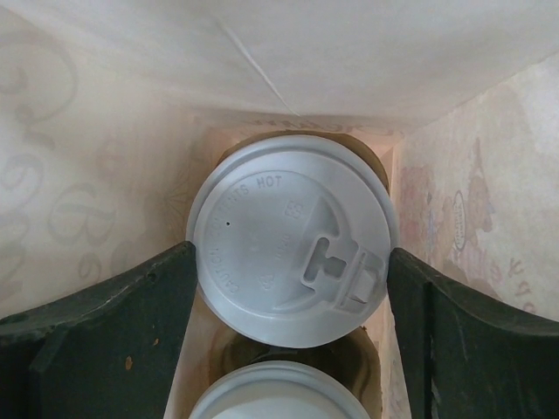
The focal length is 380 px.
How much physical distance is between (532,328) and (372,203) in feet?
0.265

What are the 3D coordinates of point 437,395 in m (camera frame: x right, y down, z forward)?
(0.039, 0.046, 0.089)

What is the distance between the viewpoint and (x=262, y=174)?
0.147 meters

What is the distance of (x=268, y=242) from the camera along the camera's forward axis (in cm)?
14.6

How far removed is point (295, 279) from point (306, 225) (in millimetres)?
21

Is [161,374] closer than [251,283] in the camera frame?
Yes

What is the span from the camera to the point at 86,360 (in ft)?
0.260

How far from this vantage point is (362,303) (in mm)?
138

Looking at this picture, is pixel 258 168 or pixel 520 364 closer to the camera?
pixel 520 364

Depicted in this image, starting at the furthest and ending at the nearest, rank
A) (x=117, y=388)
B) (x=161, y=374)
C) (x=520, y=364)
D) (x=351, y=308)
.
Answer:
(x=351, y=308)
(x=161, y=374)
(x=117, y=388)
(x=520, y=364)

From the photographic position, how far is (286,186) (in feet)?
0.480

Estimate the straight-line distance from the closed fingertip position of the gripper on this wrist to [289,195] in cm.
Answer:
2.3

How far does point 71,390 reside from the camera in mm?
74

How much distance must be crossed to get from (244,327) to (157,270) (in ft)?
0.145

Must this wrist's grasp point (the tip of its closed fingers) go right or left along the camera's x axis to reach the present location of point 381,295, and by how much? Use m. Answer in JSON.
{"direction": "right", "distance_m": 0.033}

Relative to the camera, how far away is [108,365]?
0.087 meters

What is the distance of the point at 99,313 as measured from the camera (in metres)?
0.084

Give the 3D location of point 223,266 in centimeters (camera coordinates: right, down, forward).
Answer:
(-2.1, 2.2, 14.6)

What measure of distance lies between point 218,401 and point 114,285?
0.071m

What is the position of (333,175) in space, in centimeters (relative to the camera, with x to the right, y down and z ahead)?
(2.1, -1.3, 14.4)

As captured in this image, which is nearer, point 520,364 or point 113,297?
point 520,364

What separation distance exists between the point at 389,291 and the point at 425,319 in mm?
42

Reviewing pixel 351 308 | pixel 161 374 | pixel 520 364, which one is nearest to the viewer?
pixel 520 364

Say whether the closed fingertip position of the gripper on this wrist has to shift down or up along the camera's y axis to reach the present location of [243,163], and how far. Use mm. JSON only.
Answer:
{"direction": "up", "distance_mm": 35}

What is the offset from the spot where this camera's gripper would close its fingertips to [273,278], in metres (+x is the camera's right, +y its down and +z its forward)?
(-0.007, 0.009, -0.005)

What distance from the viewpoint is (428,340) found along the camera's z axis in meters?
0.095

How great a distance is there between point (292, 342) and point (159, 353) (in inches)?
1.92
